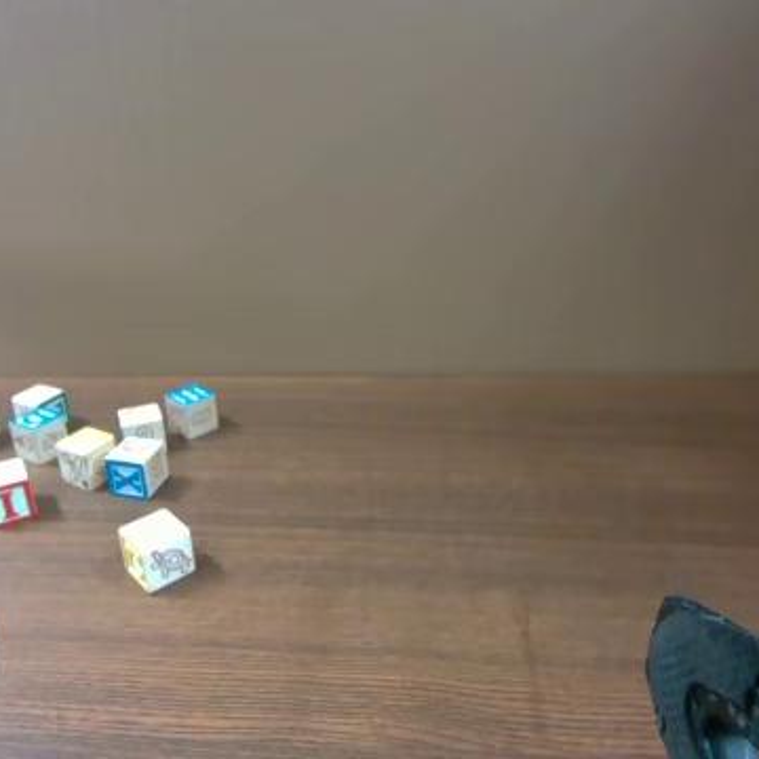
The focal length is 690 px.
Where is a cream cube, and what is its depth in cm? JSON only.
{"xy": [85, 450], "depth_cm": 46.8}
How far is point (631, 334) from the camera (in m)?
0.62
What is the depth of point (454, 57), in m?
0.53
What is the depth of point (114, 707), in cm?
30.8
